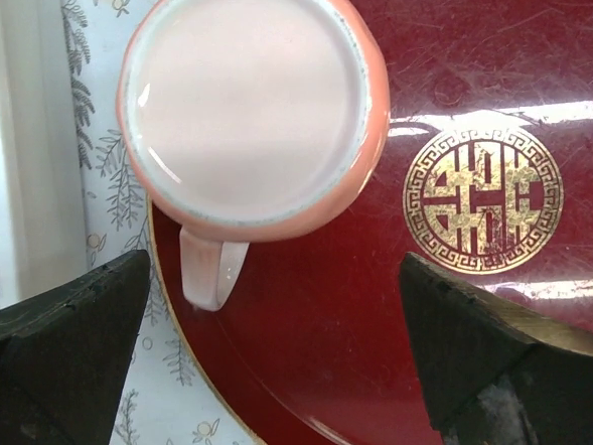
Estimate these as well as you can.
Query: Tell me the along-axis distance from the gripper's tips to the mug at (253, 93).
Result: 2.0 centimetres or so.
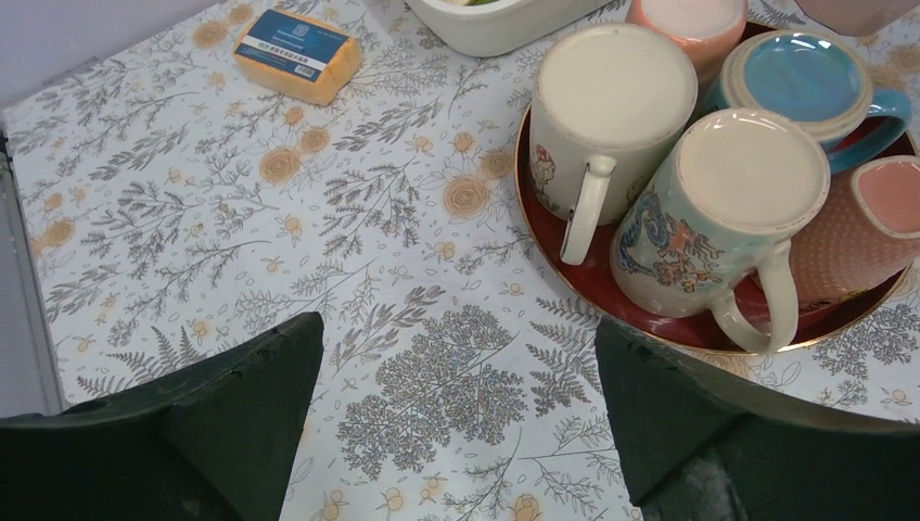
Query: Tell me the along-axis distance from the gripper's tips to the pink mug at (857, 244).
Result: 9.8 centimetres or so.
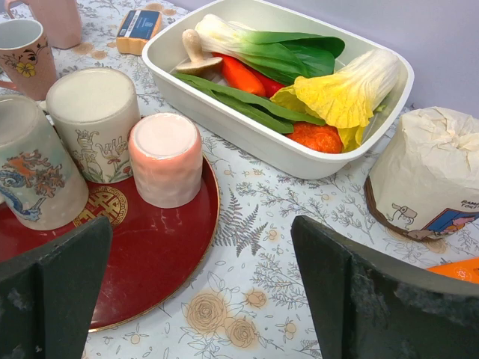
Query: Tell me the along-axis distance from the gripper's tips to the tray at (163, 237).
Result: 11.7 centimetres or so.
